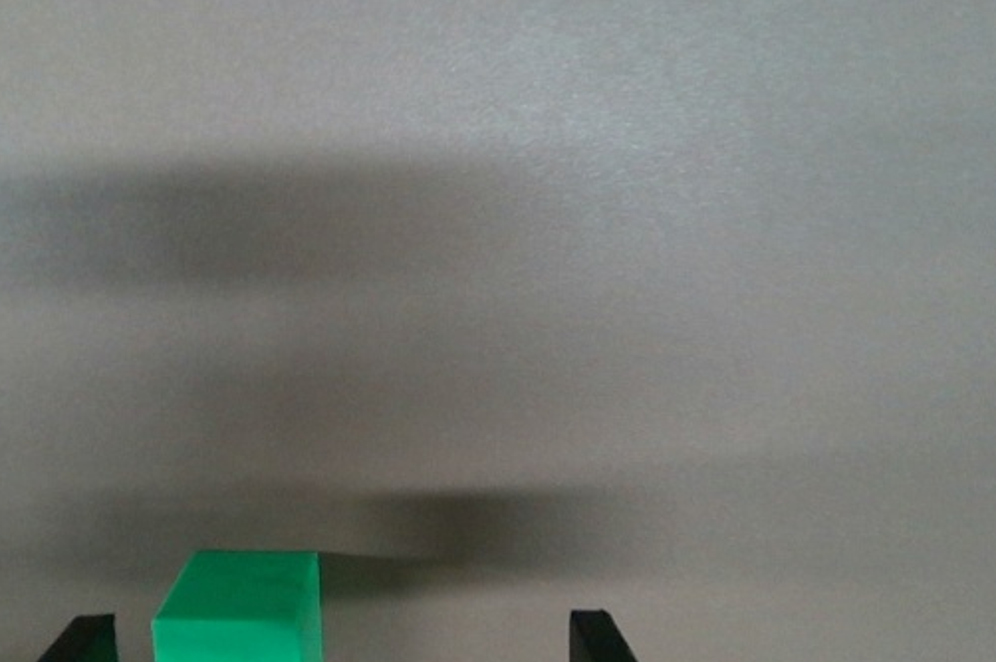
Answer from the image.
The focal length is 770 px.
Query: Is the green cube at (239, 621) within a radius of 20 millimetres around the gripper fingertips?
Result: Nope.
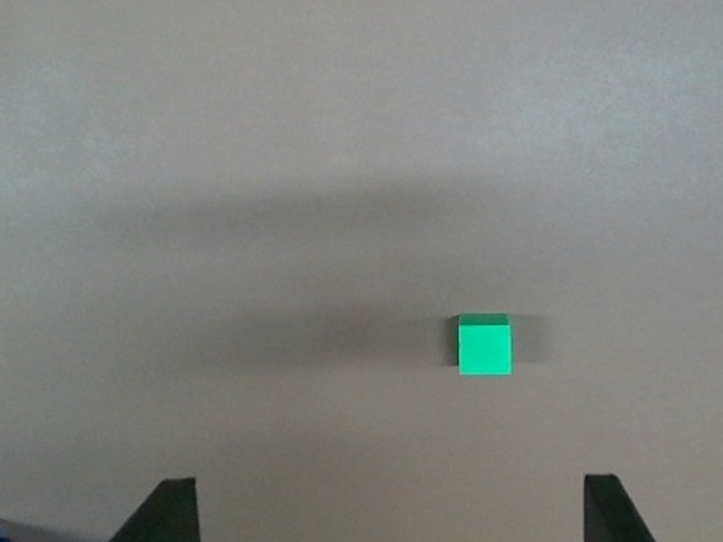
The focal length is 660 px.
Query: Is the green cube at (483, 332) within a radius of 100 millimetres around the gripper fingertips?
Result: Nope.
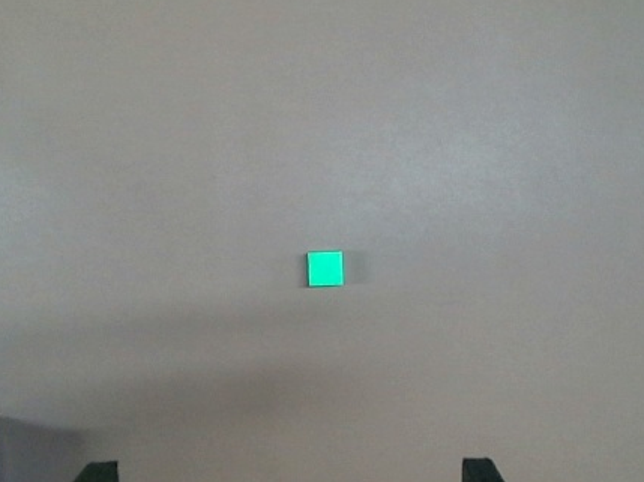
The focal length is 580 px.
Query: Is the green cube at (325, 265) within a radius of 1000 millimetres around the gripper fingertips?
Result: Yep.
